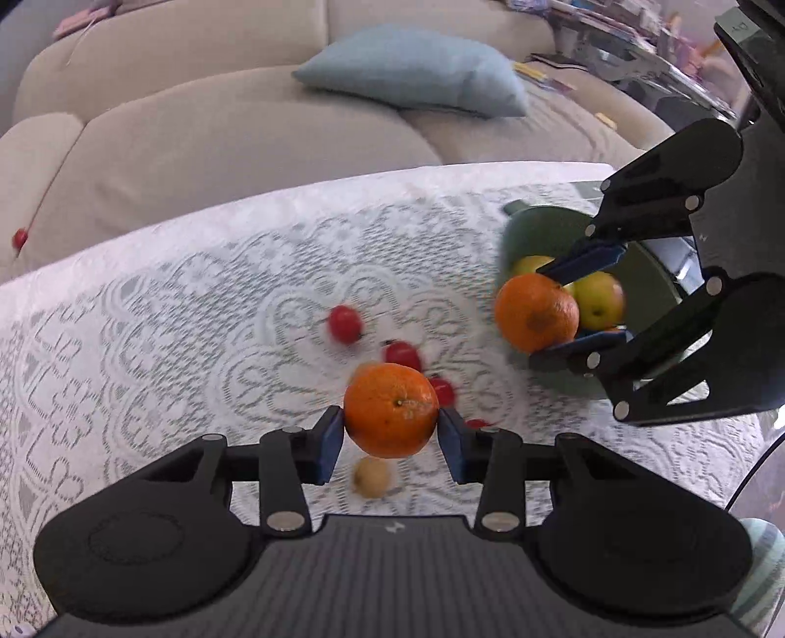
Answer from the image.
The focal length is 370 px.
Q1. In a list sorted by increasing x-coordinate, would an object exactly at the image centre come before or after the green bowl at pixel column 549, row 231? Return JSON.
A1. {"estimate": "before"}

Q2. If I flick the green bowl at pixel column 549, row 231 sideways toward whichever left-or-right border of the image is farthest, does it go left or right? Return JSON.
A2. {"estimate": "left"}

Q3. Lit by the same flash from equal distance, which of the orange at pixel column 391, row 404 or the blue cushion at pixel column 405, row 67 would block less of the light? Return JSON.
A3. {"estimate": "the orange"}

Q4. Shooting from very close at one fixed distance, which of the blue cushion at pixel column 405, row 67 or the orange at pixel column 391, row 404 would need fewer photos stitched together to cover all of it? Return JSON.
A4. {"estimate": "the orange"}

